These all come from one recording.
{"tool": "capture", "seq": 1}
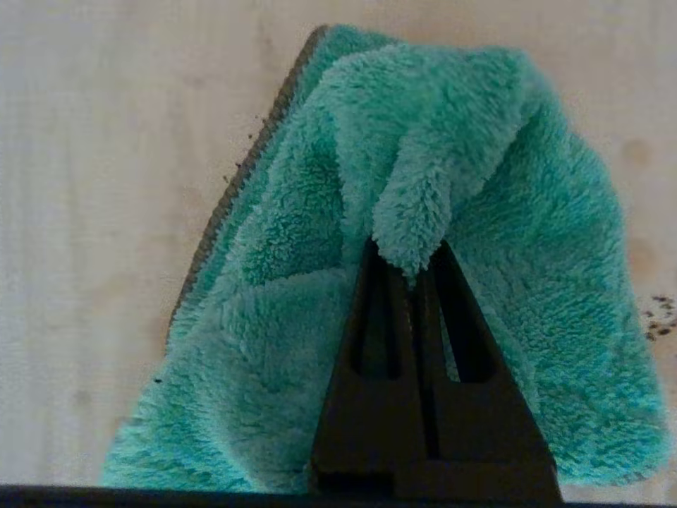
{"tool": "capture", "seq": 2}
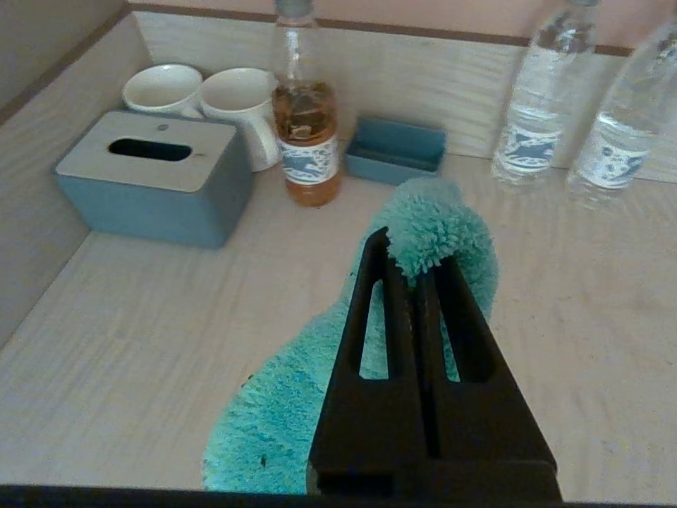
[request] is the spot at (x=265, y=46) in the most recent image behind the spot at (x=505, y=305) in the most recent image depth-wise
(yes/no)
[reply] Yes.
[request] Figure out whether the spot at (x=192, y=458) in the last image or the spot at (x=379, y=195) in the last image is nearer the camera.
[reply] The spot at (x=192, y=458) in the last image.
